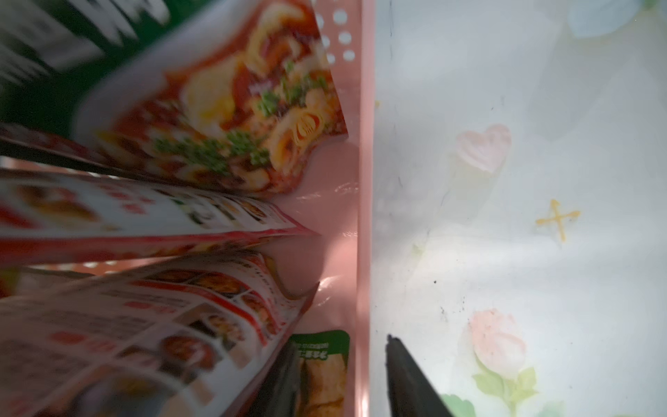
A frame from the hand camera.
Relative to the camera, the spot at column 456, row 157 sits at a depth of 0.18 m.
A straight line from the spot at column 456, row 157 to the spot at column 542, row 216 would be 0.07 m long.
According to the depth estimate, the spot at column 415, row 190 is 0.18 m from the camera.
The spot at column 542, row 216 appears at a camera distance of 0.16 m.
